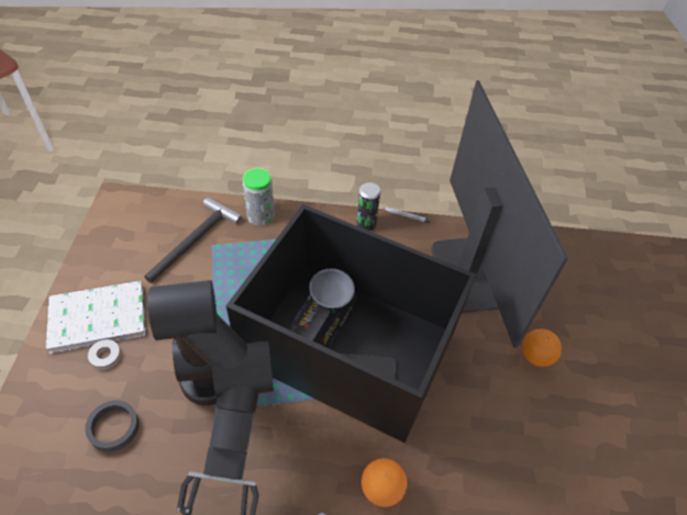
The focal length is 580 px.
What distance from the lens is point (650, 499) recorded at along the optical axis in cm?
112.9

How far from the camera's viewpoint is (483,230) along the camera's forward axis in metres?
1.27

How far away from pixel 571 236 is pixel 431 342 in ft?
1.72

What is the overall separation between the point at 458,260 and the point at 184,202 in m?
0.74

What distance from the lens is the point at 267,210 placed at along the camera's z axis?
1470mm

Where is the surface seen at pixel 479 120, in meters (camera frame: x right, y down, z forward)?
(0.305, -0.307, 1.292)

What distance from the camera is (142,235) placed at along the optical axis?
1.48m

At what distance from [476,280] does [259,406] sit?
601mm

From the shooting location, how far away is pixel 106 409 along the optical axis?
1174 mm

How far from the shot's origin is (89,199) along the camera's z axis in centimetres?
255.3

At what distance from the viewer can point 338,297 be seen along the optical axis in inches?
49.90

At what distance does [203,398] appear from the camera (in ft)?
3.86

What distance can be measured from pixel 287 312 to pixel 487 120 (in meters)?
0.62

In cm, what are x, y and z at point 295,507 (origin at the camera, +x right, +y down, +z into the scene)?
(-9.1, 47.1, 109.0)

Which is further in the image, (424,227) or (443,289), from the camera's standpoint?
(424,227)

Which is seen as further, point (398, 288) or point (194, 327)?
point (398, 288)
